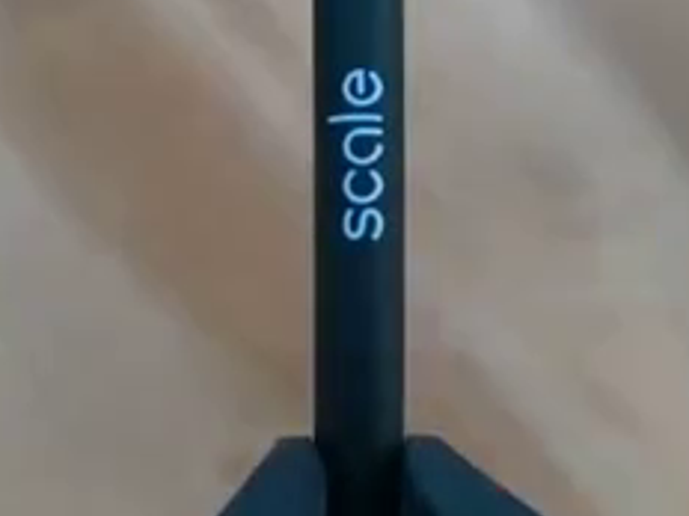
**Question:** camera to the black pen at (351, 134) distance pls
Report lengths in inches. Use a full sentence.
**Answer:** From the viewpoint of this photo, the black pen at (351, 134) is 3.8 in away.

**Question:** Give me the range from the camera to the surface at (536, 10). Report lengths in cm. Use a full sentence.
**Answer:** The surface at (536, 10) lies at roughly 18.4 cm from the camera.

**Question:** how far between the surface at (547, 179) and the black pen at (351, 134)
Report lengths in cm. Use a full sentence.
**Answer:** The distance from the surface at (547, 179) to the black pen at (351, 134) is 9.5 cm.

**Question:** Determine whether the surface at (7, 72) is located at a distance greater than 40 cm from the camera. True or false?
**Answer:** False.

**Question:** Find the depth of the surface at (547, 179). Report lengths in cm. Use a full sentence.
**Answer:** The surface at (547, 179) lies at roughly 18.3 cm from the camera.

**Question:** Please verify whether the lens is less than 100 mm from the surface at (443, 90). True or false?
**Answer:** False.

